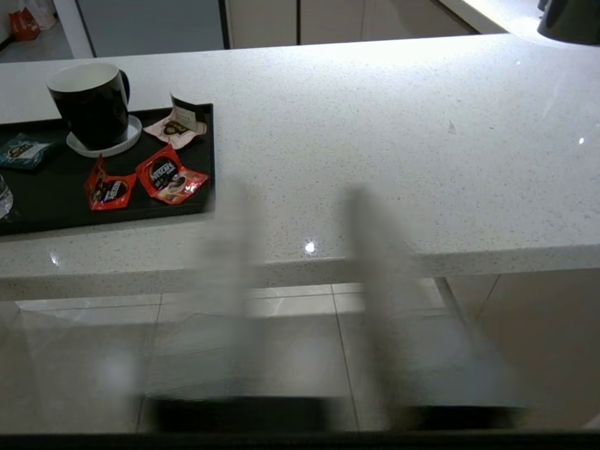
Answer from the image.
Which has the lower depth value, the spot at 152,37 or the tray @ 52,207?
The tray @ 52,207.
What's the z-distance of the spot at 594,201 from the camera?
0.467 metres.
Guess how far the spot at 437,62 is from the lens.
0.738 metres.
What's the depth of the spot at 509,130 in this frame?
0.572 metres.
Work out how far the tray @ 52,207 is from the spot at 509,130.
0.598 metres.
